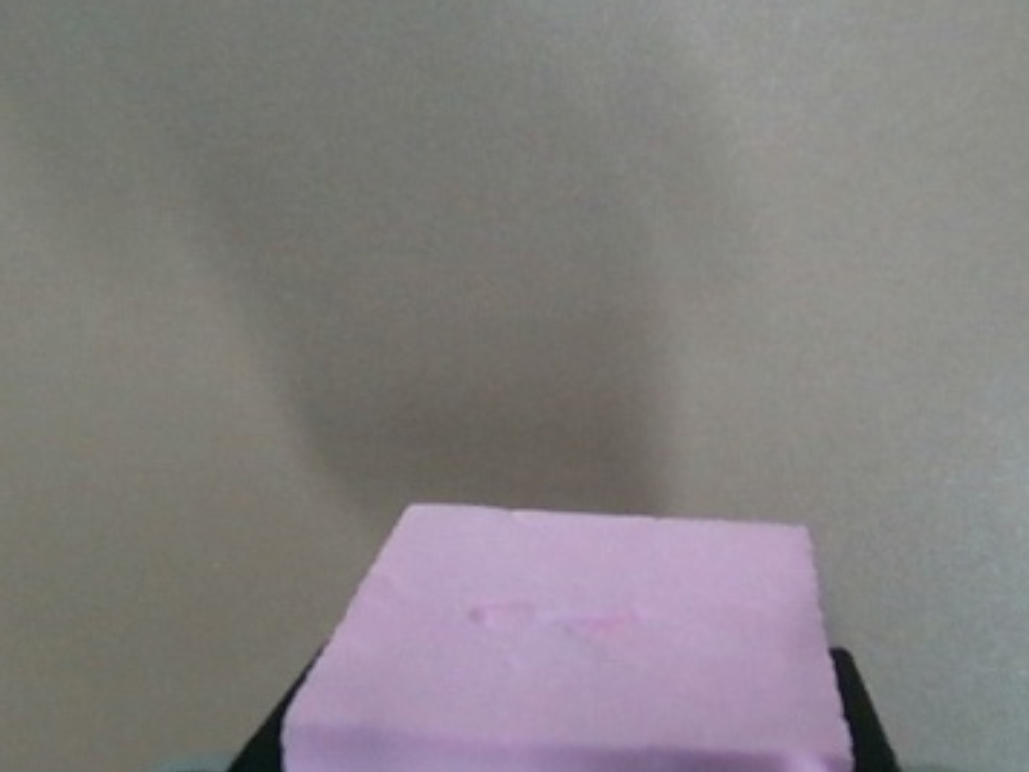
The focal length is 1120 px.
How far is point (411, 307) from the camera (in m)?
0.24
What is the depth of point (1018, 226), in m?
0.23
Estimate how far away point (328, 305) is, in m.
0.24
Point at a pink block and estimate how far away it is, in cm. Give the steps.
Pixel: (567, 747)
Edge pixels: (284, 748), (848, 748)
Size in pixels = 848 − 284 = 564 px
Physical size ≈ 5.9 cm
Depth = focal length × physical size ÷ size in pixels = 1120 × 5.9 ÷ 564 = 11.7 cm
